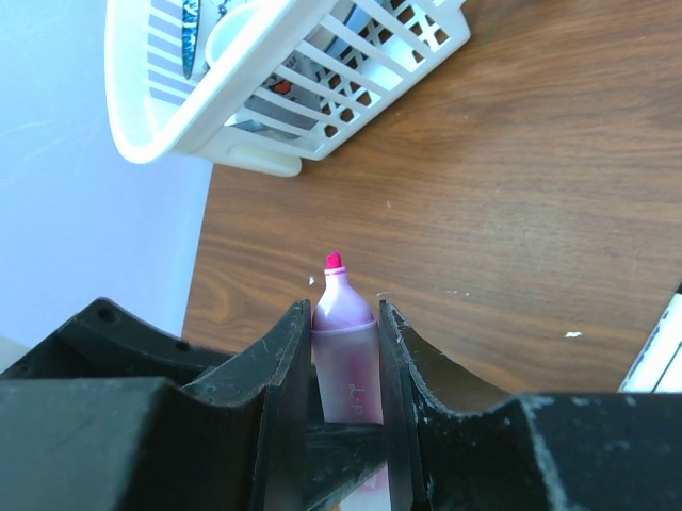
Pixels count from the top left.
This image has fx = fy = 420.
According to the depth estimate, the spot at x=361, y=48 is 10.8 inches from the camera.
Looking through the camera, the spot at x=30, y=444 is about 1.3 inches away.
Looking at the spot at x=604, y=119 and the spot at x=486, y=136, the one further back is the spot at x=486, y=136.
